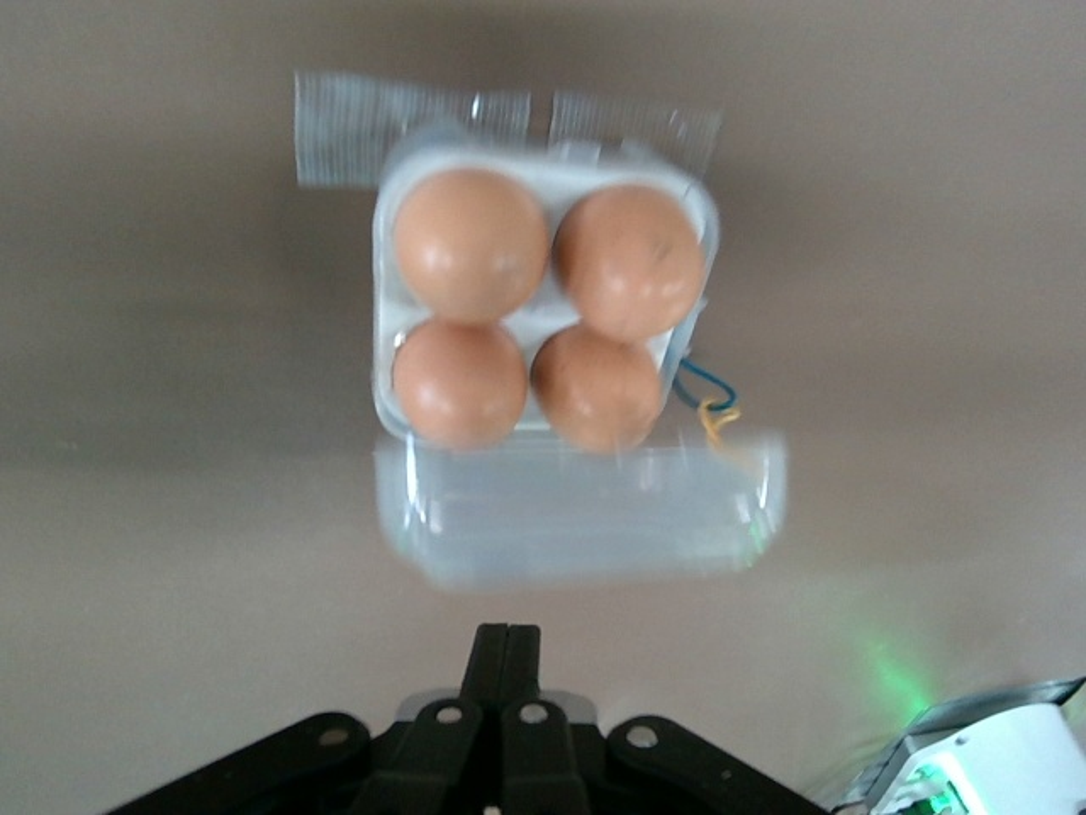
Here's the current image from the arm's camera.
Q: Edge to edge, how wide is the orange-brown egg located at (472, 241)? Give it in centimeters. Just the number.
A: 4.3
